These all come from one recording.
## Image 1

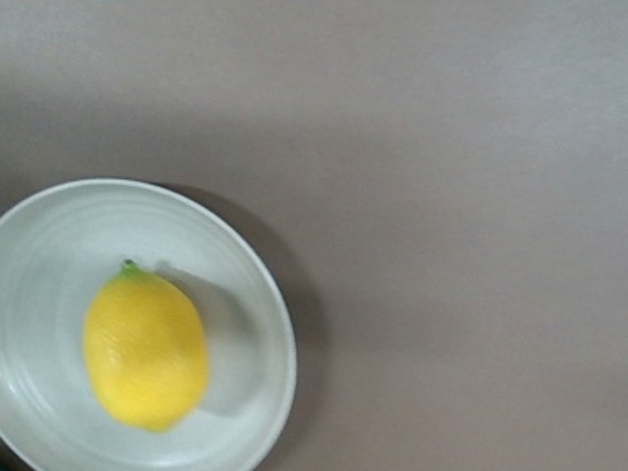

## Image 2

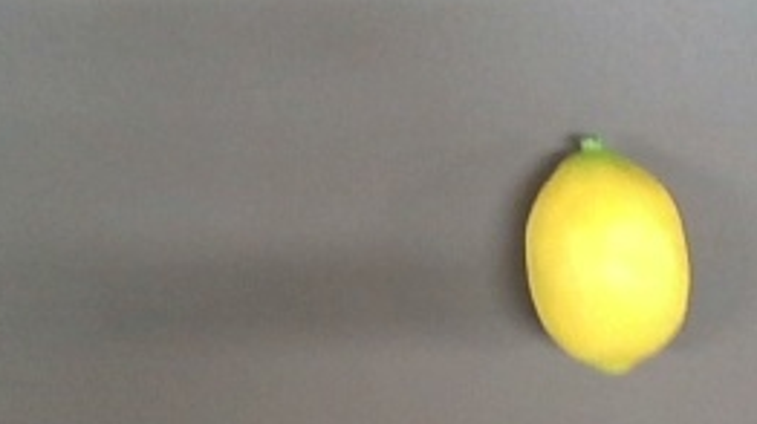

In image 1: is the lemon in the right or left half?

left

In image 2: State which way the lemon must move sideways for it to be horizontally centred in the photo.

left

